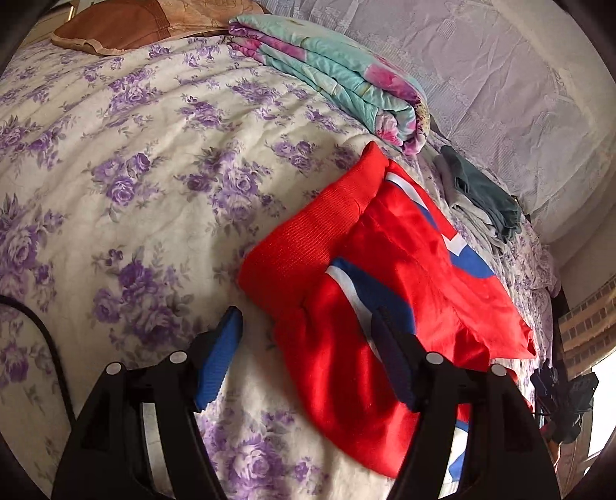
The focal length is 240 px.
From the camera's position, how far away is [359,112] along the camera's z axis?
337mm

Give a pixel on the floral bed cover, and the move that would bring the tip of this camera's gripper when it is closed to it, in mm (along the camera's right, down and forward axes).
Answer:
(134,173), offset (-105, -83, -19)

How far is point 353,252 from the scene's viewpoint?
13.3 centimetres

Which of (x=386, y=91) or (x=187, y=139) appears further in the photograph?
(x=386, y=91)

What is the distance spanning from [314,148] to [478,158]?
0.729 m

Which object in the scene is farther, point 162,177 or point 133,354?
point 162,177

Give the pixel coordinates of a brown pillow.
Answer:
(115,23)

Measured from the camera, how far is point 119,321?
74mm

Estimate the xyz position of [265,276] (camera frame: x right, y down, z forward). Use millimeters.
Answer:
(-19, 12, 113)

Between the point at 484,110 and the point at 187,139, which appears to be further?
the point at 484,110

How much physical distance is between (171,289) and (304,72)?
401mm

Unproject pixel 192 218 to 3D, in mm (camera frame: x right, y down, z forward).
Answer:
(-63, -19, 121)

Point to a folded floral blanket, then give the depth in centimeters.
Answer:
(330, 80), 32.6 centimeters

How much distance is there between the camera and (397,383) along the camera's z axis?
0.074m

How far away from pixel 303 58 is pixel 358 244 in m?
0.378

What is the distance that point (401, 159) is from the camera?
0.331m

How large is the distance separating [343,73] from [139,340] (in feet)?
1.429

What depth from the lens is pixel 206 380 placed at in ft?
0.215

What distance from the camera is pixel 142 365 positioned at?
0.071m

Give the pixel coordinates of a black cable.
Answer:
[42,330]

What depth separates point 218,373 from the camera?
76mm
